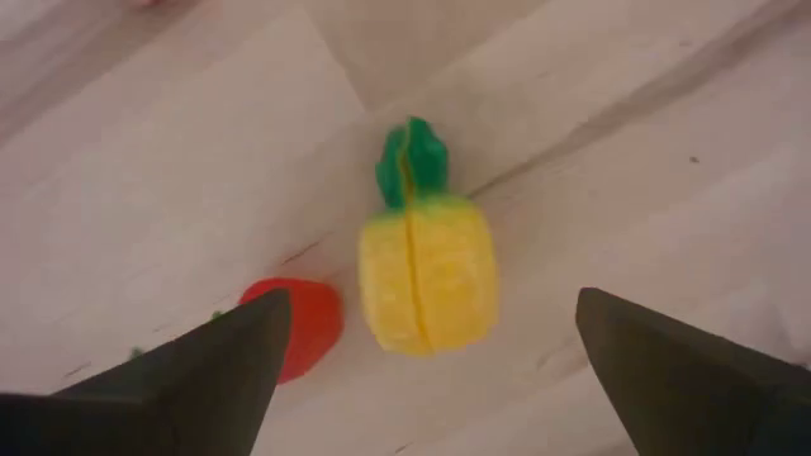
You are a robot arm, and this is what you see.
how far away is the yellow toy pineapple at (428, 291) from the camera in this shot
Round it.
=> 5 inches
